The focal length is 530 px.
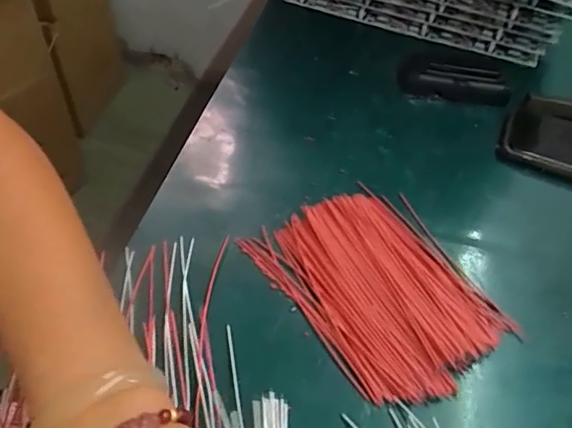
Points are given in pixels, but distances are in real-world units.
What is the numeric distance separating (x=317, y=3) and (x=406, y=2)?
0.343ft

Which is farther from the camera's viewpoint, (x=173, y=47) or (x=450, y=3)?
(x=173, y=47)

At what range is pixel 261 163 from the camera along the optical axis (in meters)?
0.446

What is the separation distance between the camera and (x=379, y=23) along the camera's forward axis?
60.2 centimetres

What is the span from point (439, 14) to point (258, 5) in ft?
0.785

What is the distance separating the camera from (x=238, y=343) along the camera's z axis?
0.333m

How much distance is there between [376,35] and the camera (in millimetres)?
611

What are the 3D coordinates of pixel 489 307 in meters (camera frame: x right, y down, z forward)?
(0.138, 0.064, 0.358)

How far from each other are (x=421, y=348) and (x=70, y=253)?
0.212 meters

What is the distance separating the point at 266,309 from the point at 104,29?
1.538 m

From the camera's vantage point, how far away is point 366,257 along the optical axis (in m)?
0.371

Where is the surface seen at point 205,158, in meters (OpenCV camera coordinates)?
(-0.066, -0.046, 0.438)

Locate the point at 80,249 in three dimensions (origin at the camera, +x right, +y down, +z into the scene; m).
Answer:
(-0.110, 0.019, 0.281)

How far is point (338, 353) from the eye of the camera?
0.332 m

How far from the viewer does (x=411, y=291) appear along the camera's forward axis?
35.5 centimetres

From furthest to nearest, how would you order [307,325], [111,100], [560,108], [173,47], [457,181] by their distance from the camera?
[111,100], [173,47], [560,108], [457,181], [307,325]

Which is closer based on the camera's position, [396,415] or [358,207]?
[396,415]

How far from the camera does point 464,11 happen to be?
557 millimetres

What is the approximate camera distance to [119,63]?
1708 millimetres

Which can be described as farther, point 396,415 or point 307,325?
point 307,325

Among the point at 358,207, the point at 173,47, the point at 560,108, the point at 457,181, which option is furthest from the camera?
the point at 173,47

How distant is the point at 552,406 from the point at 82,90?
1.756m
